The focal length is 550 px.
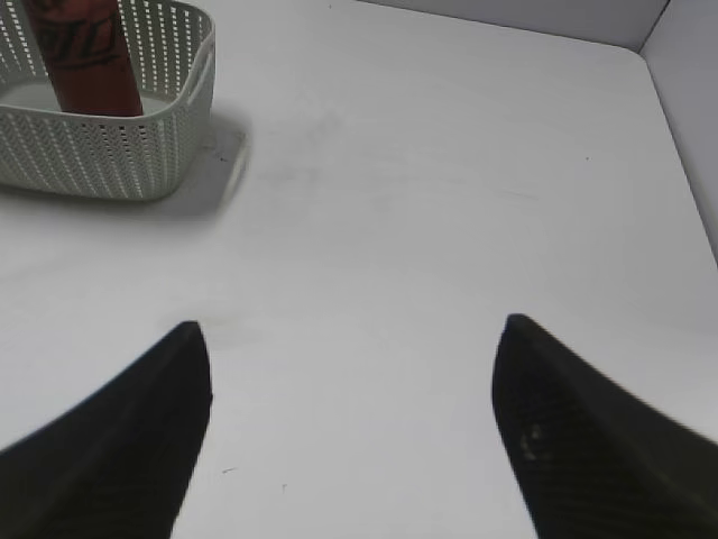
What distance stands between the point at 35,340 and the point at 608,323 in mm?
377

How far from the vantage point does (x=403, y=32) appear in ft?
2.027

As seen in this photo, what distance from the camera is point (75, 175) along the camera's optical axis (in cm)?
38.8

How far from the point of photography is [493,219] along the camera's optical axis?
44.4cm

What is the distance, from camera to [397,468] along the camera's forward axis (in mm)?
312

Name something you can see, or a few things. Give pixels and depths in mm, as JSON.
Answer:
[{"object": "cola", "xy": [84, 57], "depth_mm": 366}, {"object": "basket", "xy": [113, 157], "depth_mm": 371}]

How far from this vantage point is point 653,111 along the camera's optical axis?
55.8 centimetres

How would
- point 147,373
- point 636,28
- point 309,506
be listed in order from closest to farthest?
point 147,373 < point 309,506 < point 636,28

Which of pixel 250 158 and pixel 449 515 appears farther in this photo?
pixel 250 158

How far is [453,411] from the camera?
0.337 metres

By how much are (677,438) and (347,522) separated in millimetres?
252

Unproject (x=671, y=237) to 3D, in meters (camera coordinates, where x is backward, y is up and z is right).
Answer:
(-0.448, 0.009, 0.250)

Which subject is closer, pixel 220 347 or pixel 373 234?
pixel 220 347

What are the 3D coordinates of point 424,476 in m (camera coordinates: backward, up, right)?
(-0.311, -0.128, 0.035)

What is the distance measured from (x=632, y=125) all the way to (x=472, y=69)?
0.548ft

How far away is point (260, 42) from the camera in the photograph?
0.583 metres

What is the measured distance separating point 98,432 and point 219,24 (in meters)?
0.597

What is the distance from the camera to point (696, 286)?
0.416 m
